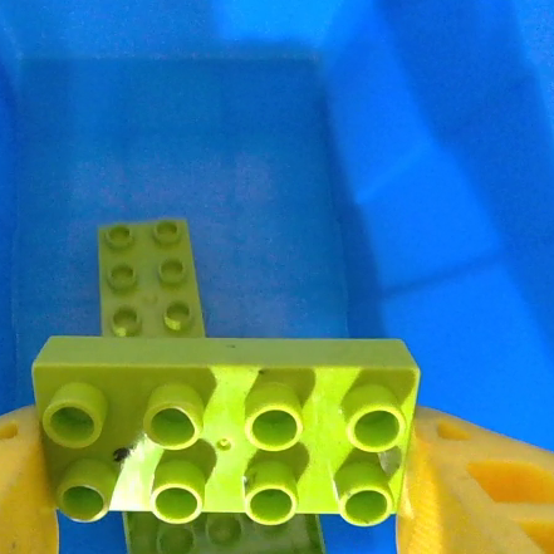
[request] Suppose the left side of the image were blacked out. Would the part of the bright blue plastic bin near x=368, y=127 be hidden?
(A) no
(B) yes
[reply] (A)
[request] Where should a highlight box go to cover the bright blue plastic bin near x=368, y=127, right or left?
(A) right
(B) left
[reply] (A)
